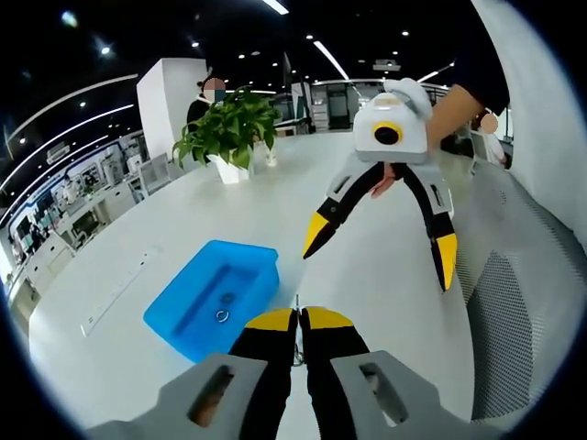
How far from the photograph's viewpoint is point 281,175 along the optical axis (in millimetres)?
670

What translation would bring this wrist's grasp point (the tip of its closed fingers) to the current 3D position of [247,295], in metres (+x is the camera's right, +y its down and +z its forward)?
(-0.057, 0.021, 0.074)

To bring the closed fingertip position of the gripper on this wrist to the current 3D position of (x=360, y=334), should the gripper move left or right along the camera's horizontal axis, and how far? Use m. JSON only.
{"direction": "right", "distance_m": 0.066}

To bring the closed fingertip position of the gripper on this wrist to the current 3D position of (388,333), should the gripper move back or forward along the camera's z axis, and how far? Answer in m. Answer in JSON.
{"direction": "forward", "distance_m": 0.055}

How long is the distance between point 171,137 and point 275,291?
3.152 metres

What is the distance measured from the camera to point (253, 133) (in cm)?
57.5

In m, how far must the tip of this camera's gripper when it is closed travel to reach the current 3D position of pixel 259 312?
0.117

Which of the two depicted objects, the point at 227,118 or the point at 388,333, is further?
the point at 227,118

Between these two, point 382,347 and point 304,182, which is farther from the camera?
point 304,182

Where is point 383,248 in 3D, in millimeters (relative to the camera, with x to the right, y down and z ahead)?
(139, 46, 288)

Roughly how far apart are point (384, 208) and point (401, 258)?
15.8 cm

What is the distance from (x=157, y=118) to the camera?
7.293 ft

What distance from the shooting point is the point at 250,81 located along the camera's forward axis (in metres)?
4.239

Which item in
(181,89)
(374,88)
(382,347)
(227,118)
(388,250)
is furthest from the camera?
(374,88)

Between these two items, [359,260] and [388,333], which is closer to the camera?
[388,333]

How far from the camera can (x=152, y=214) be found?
56.3 centimetres

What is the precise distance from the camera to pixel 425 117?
0.134 meters

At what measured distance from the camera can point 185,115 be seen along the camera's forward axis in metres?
2.429

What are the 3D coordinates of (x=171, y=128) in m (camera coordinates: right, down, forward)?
(-1.926, -1.409, 2.269)

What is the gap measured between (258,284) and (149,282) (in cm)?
24.9

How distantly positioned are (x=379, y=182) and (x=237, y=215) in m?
0.341

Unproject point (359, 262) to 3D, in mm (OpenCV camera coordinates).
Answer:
(93, 63, 274)

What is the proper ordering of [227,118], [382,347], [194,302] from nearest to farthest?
[382,347] → [194,302] → [227,118]

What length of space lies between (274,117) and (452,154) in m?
4.978

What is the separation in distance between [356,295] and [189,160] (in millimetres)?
2924

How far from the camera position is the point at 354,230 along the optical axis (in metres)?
0.343

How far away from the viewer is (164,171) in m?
2.064
